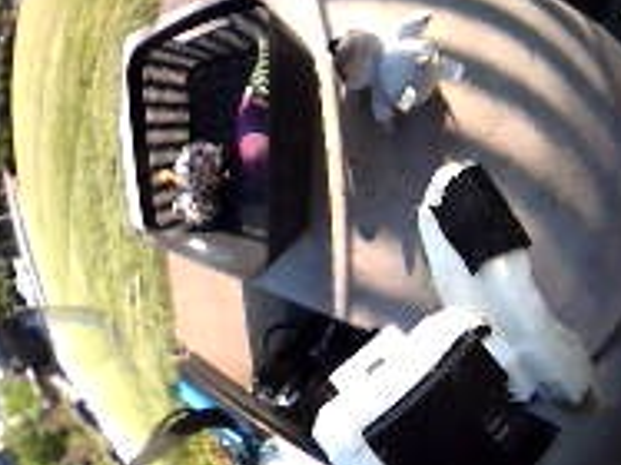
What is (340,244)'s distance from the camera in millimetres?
410

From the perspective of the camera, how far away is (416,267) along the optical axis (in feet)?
1.214

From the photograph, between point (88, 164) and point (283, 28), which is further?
point (88, 164)

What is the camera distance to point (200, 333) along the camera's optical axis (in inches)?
63.60

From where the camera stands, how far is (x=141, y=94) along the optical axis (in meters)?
0.338

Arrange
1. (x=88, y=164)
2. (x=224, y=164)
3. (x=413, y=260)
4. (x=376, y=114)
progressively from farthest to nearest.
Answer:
(x=88, y=164) > (x=224, y=164) > (x=413, y=260) > (x=376, y=114)

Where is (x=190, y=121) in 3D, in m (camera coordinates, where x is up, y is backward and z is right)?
(0.232, -0.446, -0.230)

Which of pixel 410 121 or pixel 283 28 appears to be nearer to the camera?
pixel 283 28

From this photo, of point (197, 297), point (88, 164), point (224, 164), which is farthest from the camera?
point (88, 164)

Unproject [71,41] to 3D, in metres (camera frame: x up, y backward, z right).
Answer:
(2.177, -1.448, -2.356)

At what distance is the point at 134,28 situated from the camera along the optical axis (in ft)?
3.469

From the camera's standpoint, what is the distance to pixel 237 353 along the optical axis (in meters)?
1.480

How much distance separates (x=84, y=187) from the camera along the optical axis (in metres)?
1.929

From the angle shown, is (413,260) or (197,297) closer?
(413,260)

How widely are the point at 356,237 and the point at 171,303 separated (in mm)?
1813

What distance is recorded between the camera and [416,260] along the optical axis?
0.368 meters

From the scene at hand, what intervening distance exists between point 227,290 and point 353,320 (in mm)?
1073

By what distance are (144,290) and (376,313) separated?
80.32 inches

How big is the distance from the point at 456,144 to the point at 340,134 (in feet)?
0.518

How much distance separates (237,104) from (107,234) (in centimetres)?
234.5

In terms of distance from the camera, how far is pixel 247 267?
34.6 cm

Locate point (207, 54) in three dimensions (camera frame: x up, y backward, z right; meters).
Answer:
(0.321, -0.364, -0.162)

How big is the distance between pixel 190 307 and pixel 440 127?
5.708 feet
